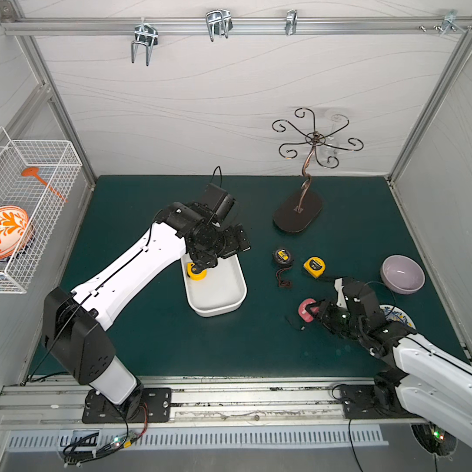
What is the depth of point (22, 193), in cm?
75.6
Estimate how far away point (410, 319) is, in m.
0.834
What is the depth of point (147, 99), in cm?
100.6
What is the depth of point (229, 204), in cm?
64.0
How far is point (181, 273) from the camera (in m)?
0.901
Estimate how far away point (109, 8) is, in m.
0.810
